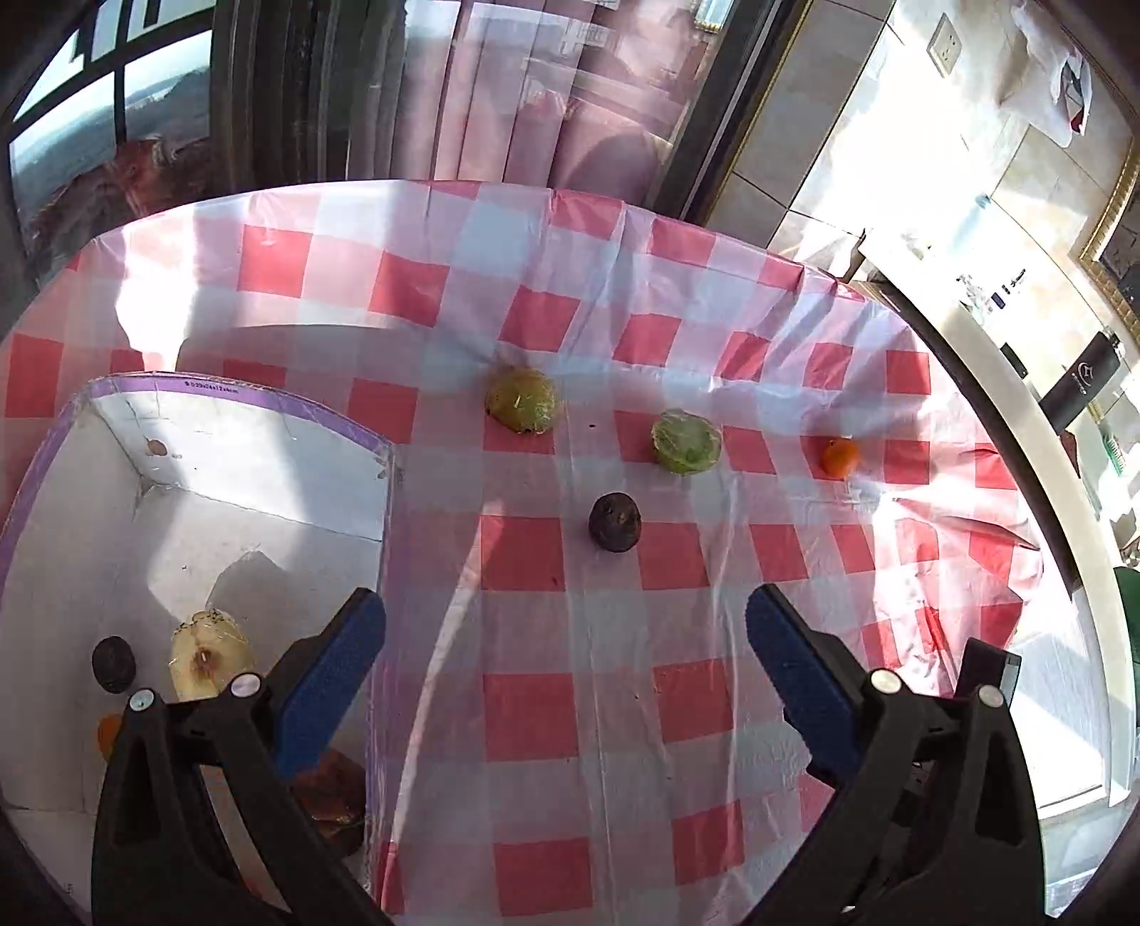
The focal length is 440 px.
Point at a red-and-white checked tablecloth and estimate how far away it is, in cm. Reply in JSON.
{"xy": [528, 713], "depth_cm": 23.6}
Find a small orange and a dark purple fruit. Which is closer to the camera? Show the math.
Small orange: pixel (839, 456), depth ≈ 40.9 cm
Dark purple fruit: pixel (615, 522), depth ≈ 29.6 cm
Comparison: 29.6 < 40.9
Closer: dark purple fruit
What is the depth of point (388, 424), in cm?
32.4
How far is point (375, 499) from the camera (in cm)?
22.5
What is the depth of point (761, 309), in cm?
37.4
